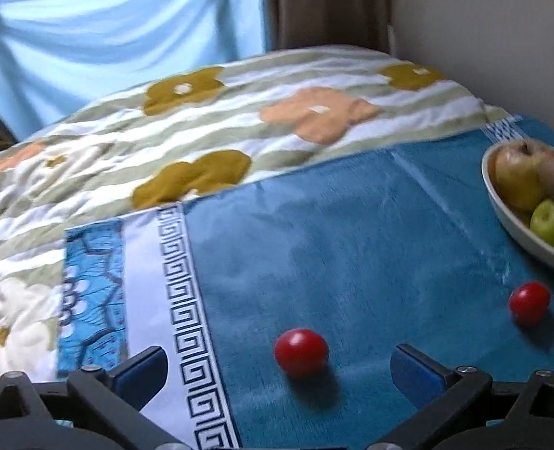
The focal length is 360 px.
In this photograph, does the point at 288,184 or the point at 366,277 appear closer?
the point at 366,277

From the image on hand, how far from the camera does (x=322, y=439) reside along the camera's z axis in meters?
0.185

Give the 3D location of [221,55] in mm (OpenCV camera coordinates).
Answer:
(-246, -762, 1468)

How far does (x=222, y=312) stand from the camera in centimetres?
26.1

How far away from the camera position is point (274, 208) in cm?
34.0

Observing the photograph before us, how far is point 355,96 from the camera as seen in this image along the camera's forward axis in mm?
933

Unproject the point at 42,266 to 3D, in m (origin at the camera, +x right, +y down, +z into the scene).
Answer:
(-0.468, 0.069, 0.605)

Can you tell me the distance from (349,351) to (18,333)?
1.860ft

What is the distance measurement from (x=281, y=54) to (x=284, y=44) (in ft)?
0.846

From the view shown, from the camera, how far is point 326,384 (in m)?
0.211

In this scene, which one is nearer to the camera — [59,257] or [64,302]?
[64,302]

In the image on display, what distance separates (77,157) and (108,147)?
92 mm

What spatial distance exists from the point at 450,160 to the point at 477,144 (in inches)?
2.79

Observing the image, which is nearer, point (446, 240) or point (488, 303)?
point (488, 303)

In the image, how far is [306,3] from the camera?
4.142ft

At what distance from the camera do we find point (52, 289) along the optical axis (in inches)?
21.74

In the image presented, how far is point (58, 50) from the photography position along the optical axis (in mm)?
1155
